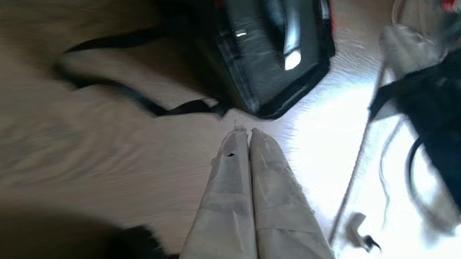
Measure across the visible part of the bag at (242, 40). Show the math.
Actual span ≈ 40.6 cm
Endpoints: (88, 40), (333, 40)
Span in the image = 333 − 88 = 245 px
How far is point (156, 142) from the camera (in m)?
0.632
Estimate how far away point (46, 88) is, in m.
0.491
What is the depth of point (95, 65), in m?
0.521
